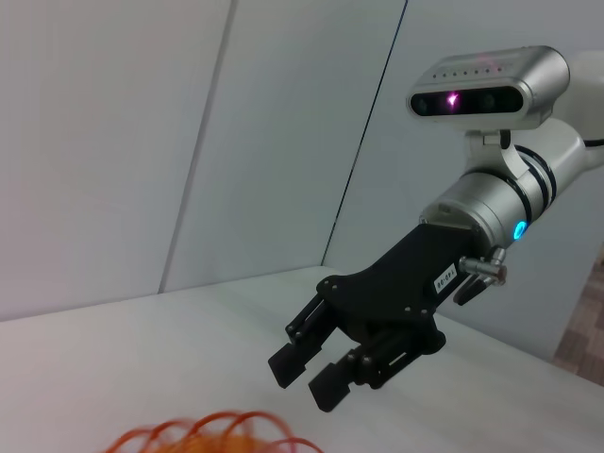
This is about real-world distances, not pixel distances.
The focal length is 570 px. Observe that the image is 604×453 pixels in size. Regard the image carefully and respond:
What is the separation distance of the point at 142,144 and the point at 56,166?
89mm

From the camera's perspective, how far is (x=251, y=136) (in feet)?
2.218

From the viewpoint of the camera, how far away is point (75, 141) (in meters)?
0.481

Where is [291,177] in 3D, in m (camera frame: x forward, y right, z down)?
(0.784, -0.006, -0.070)

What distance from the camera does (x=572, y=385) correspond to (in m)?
0.751

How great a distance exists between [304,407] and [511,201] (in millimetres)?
247

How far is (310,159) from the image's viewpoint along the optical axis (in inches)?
31.91

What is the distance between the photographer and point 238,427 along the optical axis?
0.434 m

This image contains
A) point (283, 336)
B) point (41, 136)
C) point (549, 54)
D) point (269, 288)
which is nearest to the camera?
point (549, 54)

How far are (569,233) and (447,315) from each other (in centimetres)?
21.2

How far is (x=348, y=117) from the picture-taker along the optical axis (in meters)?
0.858

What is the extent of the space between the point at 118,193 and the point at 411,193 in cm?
49.8

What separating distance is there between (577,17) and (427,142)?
0.832 feet

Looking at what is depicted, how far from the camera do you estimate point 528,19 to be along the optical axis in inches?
31.36

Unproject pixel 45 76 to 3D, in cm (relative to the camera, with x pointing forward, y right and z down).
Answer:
(43.9, -18.9, -11.5)

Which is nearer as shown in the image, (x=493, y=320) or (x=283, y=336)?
(x=283, y=336)

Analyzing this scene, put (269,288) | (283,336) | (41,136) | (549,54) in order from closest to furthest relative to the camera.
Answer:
(549,54)
(41,136)
(283,336)
(269,288)

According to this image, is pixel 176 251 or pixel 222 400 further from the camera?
pixel 176 251

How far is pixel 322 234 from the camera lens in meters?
0.930

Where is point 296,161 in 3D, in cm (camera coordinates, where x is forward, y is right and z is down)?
(78.2, 0.2, -9.2)

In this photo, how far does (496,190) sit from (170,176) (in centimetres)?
33.7

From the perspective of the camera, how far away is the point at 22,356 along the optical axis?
44.6cm

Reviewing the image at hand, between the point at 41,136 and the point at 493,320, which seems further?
the point at 493,320
